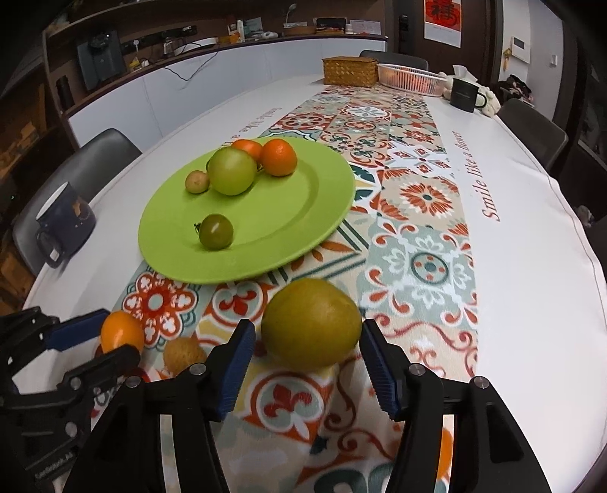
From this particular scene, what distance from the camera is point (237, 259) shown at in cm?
15.7

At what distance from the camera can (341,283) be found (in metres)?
0.160

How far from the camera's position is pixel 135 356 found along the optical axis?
10.3 cm

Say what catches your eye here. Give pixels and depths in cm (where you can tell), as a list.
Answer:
- green plate (303, 212): 19.1 cm
- yellow-green round fruit (311, 322): 9.5 cm
- dark mug (64, 224)
- orange fruit (122, 331): 10.5 cm
- small tan fruit (184, 354): 11.2 cm

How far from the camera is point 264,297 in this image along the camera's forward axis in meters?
0.157

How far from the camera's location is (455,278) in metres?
0.153

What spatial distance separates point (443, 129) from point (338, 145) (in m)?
0.241

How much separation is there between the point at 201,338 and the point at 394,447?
138 mm

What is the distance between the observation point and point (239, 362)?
0.088 meters

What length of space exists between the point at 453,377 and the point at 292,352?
0.103 m

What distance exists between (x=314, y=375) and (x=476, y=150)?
1.384ft

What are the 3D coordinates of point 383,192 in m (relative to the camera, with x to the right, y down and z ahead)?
(0.076, -0.068, 0.218)

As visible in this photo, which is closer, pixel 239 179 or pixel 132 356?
pixel 132 356

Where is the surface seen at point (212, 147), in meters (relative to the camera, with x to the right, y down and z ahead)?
(-0.154, -0.185, 0.327)

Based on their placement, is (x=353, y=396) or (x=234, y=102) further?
(x=234, y=102)

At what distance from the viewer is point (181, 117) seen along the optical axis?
2.895ft

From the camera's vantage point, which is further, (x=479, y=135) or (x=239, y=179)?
(x=479, y=135)

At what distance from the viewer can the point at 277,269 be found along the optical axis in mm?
171
